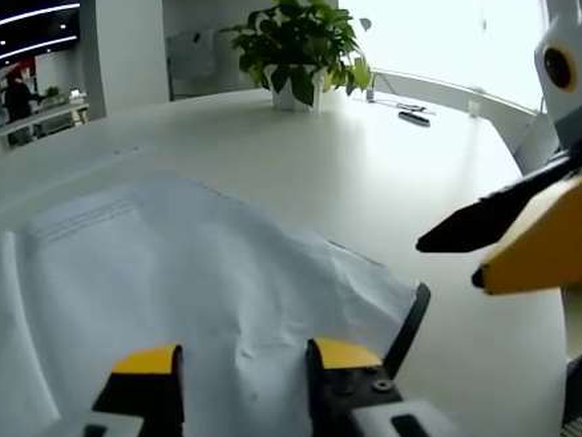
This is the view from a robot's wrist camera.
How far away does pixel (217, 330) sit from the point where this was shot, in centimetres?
approximately 12.5 cm
